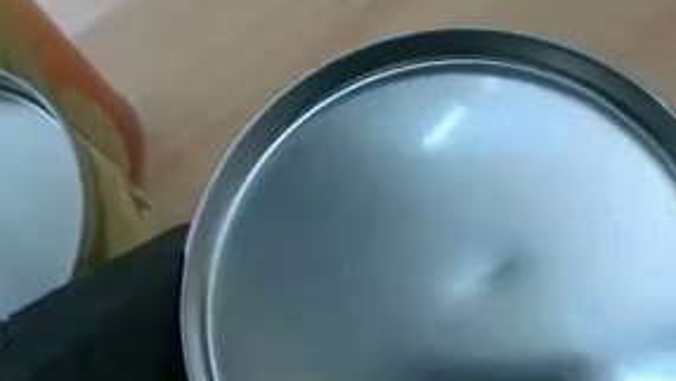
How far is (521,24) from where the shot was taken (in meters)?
0.23

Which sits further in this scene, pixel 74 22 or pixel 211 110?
pixel 74 22

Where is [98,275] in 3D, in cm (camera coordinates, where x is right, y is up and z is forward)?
(-2.7, -0.9, 8.9)

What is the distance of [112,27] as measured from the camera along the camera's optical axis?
0.26 metres

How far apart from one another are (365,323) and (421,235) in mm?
13

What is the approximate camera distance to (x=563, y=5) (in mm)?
231

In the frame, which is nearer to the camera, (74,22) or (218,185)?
(218,185)

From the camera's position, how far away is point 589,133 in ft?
0.32

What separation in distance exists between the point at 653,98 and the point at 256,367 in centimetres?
6.0

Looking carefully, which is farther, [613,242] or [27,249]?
[27,249]

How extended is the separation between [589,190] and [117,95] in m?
0.17

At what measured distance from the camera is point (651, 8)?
0.22 metres

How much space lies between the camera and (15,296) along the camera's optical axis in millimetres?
121

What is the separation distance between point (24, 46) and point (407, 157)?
117mm

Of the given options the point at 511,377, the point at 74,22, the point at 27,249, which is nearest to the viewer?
the point at 511,377

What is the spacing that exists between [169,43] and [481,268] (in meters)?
0.18

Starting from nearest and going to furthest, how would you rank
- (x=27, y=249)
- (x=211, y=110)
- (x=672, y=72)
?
1. (x=27, y=249)
2. (x=672, y=72)
3. (x=211, y=110)

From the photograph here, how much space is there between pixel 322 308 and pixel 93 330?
30 mm

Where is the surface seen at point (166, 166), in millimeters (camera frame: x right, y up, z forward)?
(-51, 8, 235)

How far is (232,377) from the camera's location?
95 millimetres

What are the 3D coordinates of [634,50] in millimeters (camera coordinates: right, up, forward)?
(88, 41, 220)

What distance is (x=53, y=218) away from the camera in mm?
125

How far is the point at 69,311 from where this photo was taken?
79 millimetres
